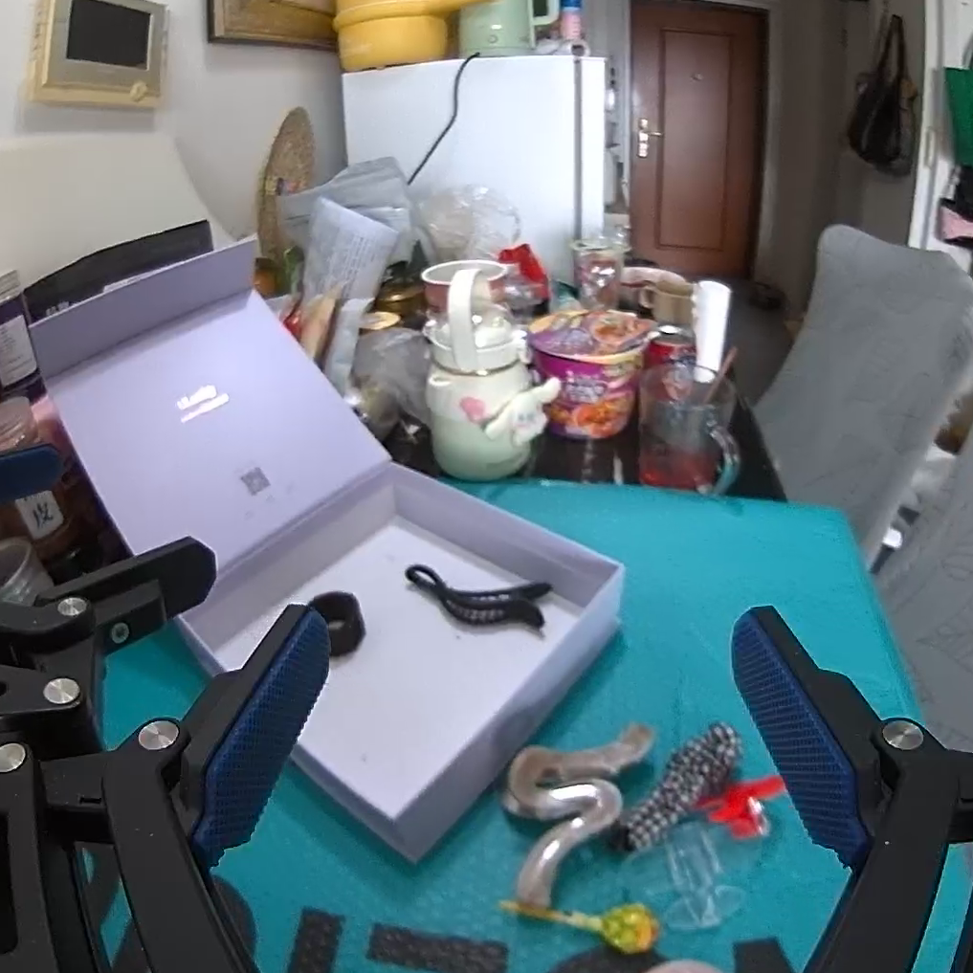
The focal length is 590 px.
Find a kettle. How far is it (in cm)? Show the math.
Position in the image: (482, 397)
Edges: (490, 300), (495, 478)
Span in the image = sqrt((495 - 490)**2 + (478 - 300)**2) = 178 px
True span ~ 16.4 cm
Distance from the camera = focal length * true span / span in the image = 590 * 16.4 / 178 = 54.4 cm
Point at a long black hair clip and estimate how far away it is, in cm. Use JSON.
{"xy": [487, 608], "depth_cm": 39.5}
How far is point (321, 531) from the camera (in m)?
0.436
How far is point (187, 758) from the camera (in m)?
0.065
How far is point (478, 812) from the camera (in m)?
0.284
